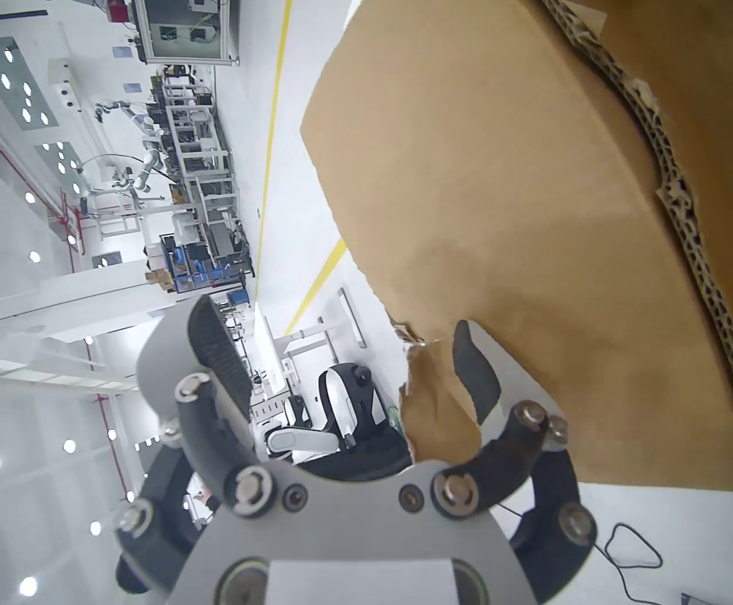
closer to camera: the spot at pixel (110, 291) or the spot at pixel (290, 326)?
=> the spot at pixel (290, 326)
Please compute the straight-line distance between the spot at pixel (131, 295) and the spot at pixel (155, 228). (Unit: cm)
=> roughly 147 centimeters
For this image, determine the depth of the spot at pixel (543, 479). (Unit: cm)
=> roughly 7 centimeters
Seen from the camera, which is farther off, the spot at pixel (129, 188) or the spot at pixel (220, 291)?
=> the spot at pixel (220, 291)
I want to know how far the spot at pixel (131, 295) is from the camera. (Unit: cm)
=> roughly 543 centimeters
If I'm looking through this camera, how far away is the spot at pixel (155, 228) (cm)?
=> roughly 527 centimeters
